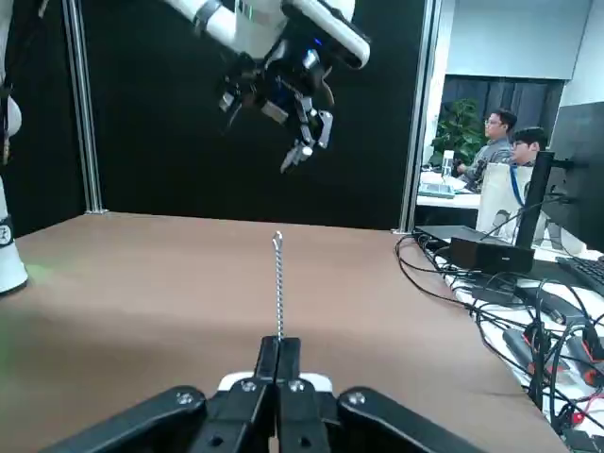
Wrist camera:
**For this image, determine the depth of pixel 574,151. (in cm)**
About 92.6 cm from the camera.

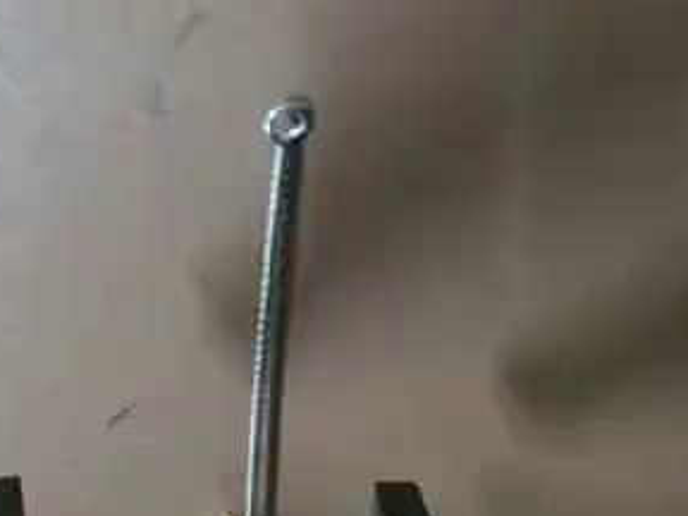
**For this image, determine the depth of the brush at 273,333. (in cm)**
About 16.8 cm from the camera.

